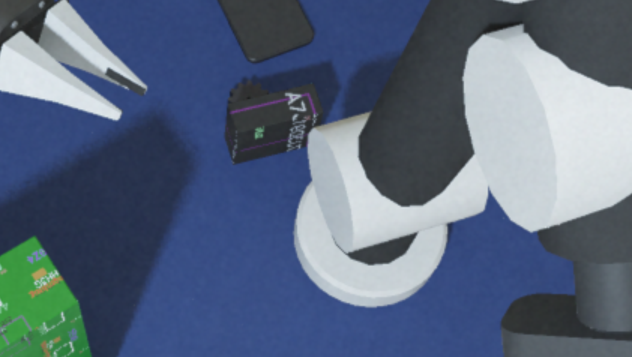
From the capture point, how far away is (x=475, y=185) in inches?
36.64

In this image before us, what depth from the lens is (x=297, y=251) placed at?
107.3cm

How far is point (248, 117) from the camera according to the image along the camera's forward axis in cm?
105.4

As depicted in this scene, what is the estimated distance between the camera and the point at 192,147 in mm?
1113

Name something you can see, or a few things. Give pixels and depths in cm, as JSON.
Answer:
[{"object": "box", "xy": [272, 123], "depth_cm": 105.4}]

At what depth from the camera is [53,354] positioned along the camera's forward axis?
0.827 m
